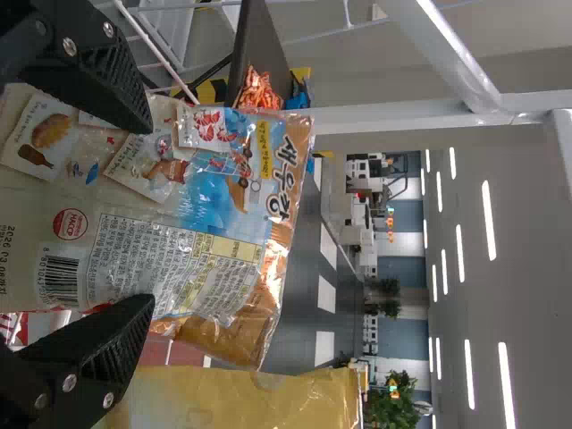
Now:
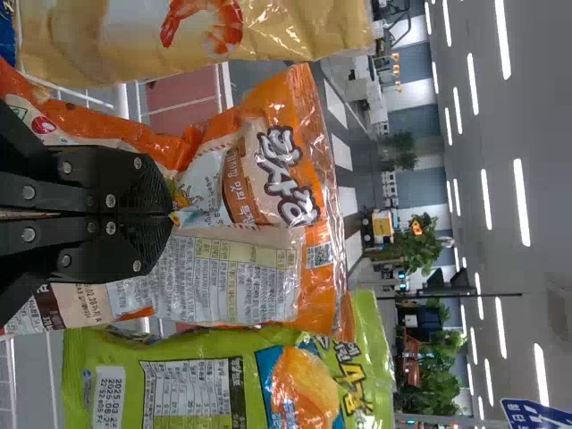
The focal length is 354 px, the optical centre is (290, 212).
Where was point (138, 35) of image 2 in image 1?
out of view
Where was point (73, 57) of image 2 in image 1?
out of view
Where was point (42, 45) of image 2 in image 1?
out of view
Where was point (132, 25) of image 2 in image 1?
out of view
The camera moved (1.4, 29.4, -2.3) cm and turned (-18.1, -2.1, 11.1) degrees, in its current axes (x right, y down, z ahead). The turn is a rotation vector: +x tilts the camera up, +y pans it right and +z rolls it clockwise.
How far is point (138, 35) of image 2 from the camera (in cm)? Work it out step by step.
Same point in image 1: out of view, so can't triangulate
Estimated depth ≈ 21.0 cm
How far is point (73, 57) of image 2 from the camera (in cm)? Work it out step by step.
Same point in image 1: out of view, so can't triangulate
Estimated depth ≈ 22.0 cm
